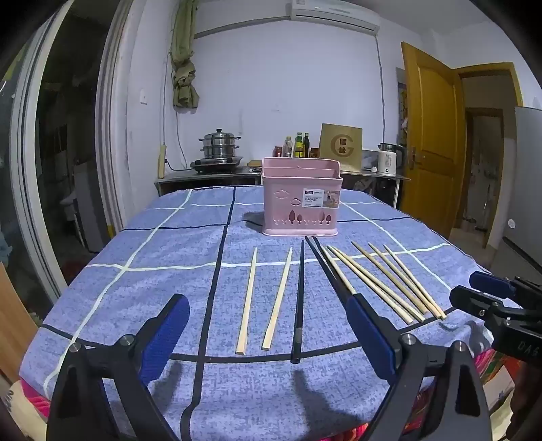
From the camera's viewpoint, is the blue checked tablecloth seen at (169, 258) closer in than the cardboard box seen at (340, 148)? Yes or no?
yes
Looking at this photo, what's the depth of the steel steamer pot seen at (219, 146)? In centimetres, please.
around 133.9 cm
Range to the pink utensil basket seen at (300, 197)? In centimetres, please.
around 36.1 cm
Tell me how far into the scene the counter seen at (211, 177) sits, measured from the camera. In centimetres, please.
around 126.1 cm
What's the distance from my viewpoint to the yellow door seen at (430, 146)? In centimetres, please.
around 120.8 cm
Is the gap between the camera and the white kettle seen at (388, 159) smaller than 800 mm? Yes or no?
no
